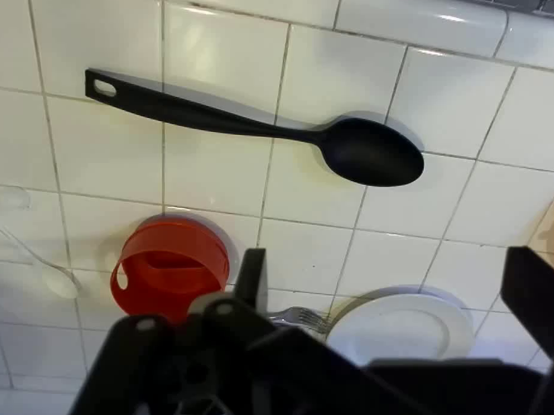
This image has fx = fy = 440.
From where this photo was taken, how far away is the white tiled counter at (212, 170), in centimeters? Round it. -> That's 48 cm.
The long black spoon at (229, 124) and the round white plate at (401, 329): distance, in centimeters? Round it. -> Just about 38 cm.
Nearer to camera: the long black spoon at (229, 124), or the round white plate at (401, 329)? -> Pretty sure it's the long black spoon.
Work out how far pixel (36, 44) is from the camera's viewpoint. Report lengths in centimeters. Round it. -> I'd estimate 42 cm.
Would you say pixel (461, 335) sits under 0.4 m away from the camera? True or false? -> False
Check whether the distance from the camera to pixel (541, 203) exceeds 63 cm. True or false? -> False
